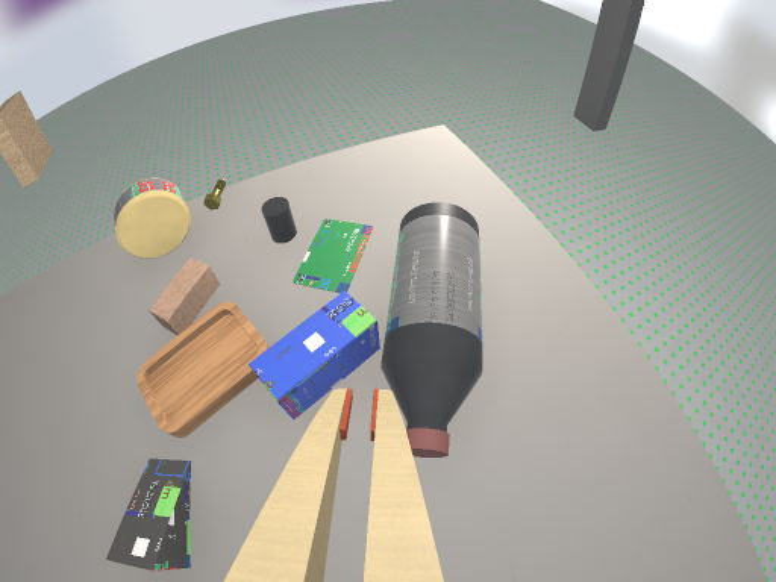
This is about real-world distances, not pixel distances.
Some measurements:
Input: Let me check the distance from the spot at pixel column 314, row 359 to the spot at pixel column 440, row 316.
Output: 9 centimetres.
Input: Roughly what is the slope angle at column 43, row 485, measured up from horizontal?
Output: 0 degrees.
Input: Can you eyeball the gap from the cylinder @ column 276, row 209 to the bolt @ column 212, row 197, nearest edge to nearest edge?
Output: 8 centimetres.
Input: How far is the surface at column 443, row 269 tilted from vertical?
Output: 86 degrees.
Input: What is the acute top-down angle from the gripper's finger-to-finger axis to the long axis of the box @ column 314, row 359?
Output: 44 degrees.
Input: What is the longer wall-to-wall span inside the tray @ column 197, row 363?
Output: 10 centimetres.
